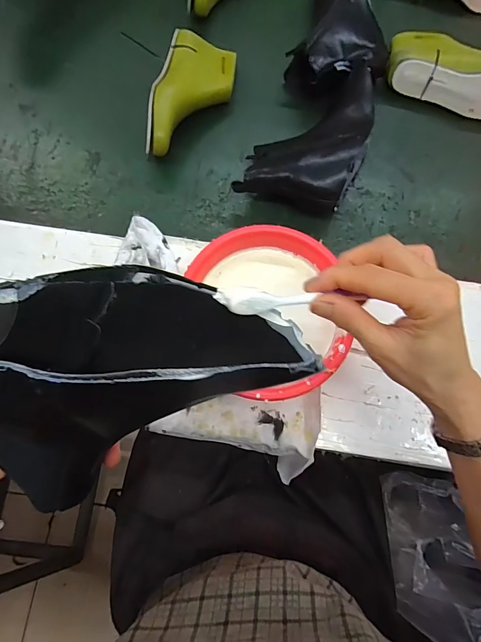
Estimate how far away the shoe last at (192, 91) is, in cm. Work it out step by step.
Opposite edges: (205, 40), (157, 157)
Real size ≈ 19.1 cm
Size in pixels = √((205 - 157)² + (157 - 40)²) = 126 px
Focal length ≈ 360 px
Distance = focal length · real size / size in pixels = 360 · 19.1 / 126 = 54.6 cm
